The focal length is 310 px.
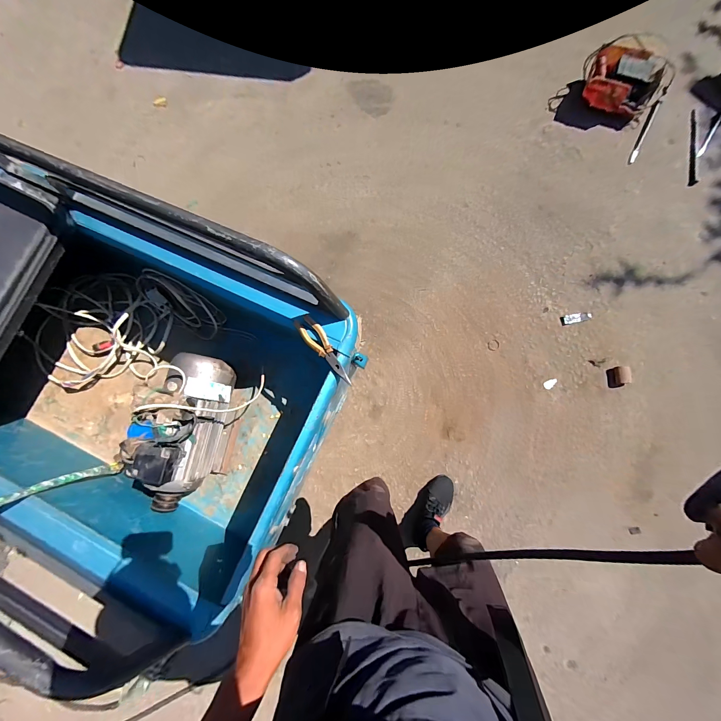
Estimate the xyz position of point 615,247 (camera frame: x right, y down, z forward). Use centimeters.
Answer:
(90.2, -39.8, 108.2)

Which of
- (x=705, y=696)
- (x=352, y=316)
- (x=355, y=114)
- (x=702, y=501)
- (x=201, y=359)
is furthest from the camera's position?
(x=355, y=114)

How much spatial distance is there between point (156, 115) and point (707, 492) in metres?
2.003

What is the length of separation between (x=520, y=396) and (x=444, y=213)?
78.3 cm

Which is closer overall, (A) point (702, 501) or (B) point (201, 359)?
(A) point (702, 501)

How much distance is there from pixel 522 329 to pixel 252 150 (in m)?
1.352

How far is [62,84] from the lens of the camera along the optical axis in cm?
143.3

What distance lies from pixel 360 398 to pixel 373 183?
901mm

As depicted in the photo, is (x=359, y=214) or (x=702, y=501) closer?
(x=702, y=501)

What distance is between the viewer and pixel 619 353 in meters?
1.067

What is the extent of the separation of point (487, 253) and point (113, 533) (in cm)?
142.1

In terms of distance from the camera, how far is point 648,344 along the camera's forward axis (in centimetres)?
103.0

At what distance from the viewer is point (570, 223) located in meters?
1.135

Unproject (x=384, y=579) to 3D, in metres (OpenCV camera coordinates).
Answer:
(0.041, 0.372, 0.520)

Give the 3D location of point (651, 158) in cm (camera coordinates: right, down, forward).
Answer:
(101.3, -70.4, 106.6)

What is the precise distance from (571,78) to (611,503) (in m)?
1.540

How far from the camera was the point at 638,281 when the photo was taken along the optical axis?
104.5cm

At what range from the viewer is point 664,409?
3.298 feet

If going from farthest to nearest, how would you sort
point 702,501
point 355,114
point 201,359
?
point 355,114 → point 201,359 → point 702,501

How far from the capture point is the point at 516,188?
118.3 centimetres

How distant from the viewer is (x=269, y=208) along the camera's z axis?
1.334 meters

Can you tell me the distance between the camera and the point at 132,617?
0.607 metres
